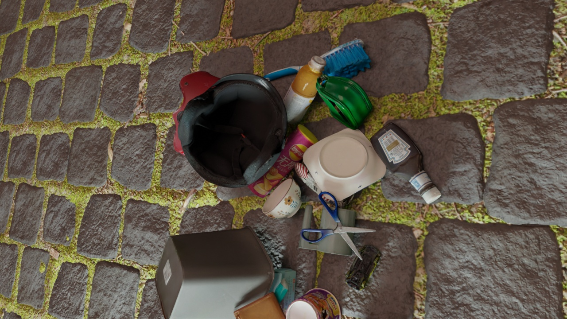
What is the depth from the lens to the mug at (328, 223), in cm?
94.3
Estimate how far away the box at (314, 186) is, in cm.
98.4
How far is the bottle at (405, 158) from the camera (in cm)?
90.2
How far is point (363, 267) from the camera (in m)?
0.908
